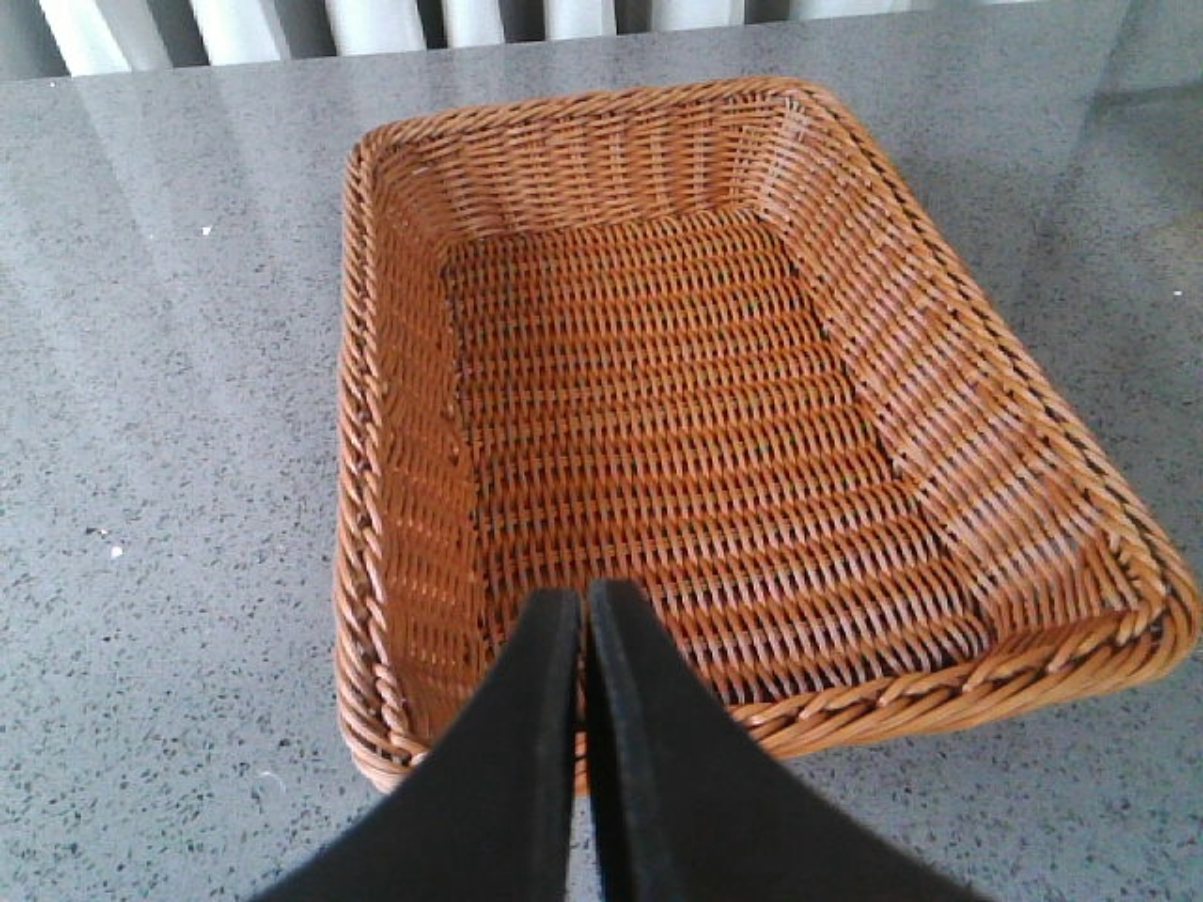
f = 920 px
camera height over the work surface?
29.2 cm.
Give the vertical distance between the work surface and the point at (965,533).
2.2 cm.
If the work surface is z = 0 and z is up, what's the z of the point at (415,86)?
0.0 cm.
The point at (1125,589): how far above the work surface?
5.8 cm.
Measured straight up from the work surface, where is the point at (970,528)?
2.3 cm.
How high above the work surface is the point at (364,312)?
6.4 cm.
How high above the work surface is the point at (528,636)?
20.4 cm.
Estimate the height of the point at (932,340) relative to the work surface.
4.7 cm.
